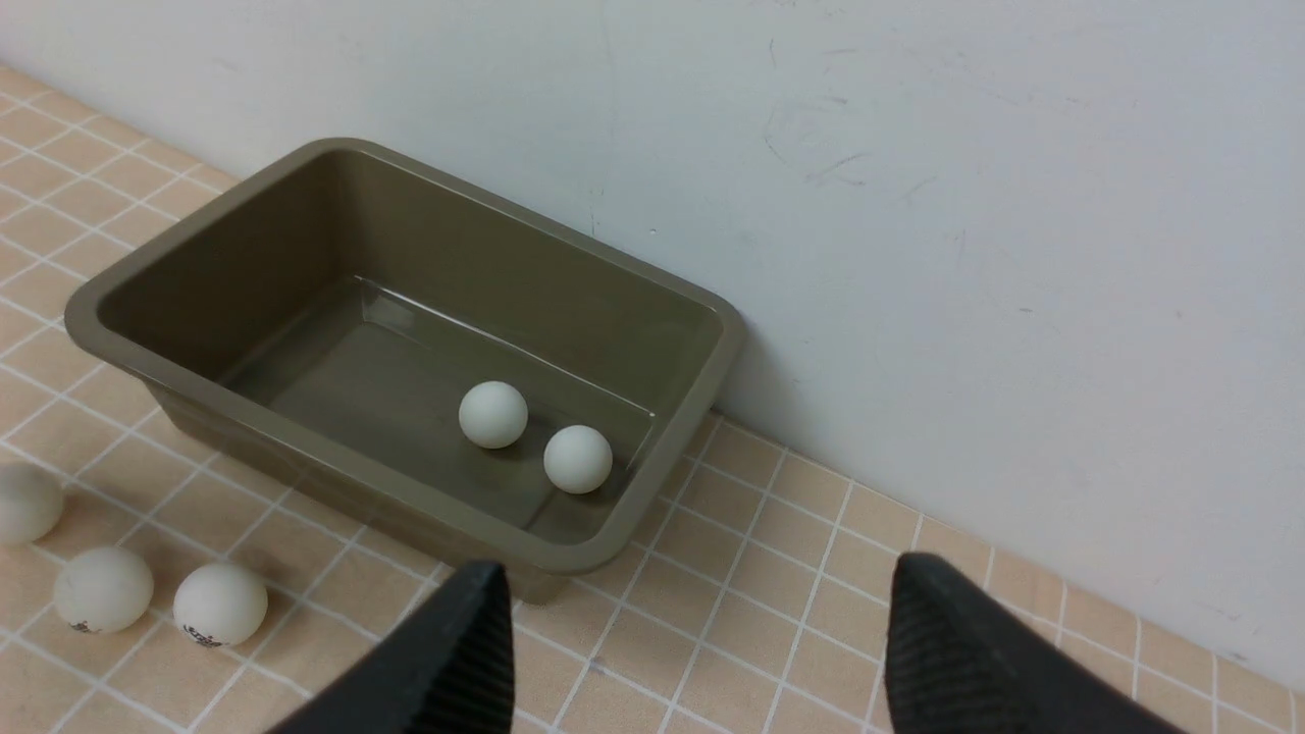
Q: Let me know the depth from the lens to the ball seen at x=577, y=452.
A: 53.5 cm
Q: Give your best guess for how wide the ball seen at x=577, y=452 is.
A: 4.0 cm
